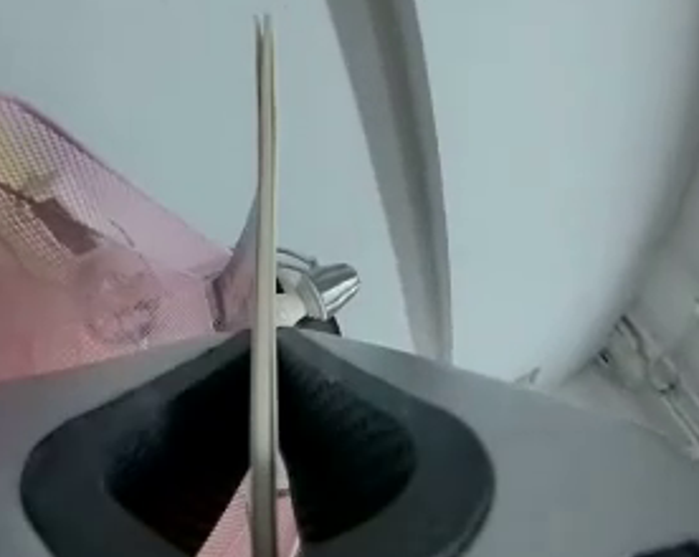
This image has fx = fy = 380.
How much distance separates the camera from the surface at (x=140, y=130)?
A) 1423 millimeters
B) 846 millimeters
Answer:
B) 846 millimeters
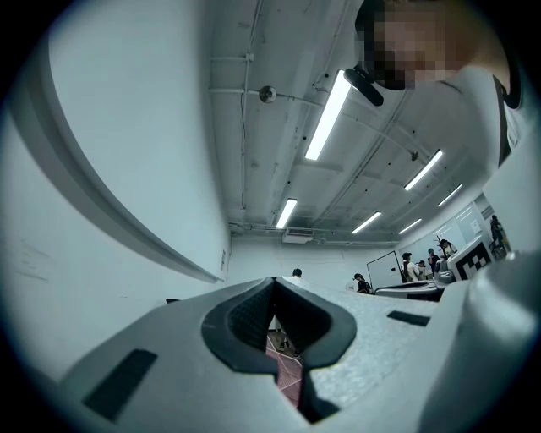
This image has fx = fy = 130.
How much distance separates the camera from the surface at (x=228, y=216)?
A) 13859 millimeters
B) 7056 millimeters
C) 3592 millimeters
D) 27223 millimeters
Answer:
C) 3592 millimeters
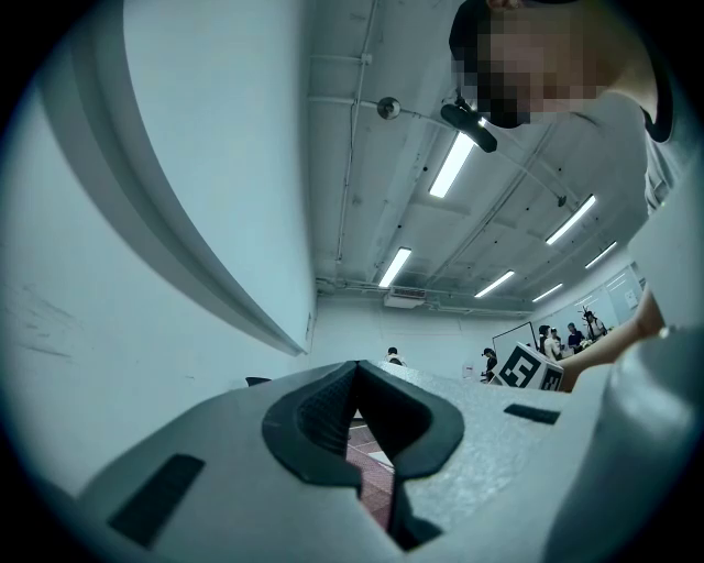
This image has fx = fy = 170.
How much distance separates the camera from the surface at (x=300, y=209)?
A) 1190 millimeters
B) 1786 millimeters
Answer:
B) 1786 millimeters
